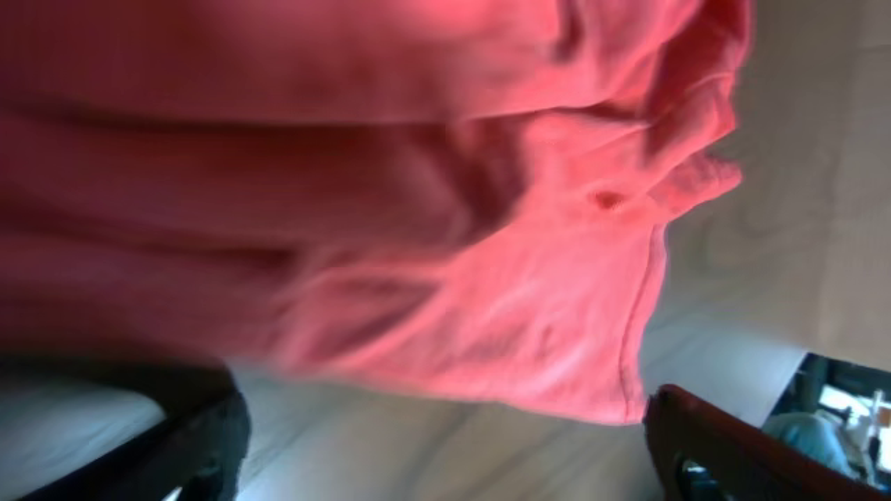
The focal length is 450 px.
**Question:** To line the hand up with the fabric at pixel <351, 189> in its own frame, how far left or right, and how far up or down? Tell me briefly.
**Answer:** Shift 0.023 meters to the left and 0.038 meters up.

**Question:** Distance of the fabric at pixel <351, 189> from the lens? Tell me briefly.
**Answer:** It's roughly 0.108 meters from the lens.

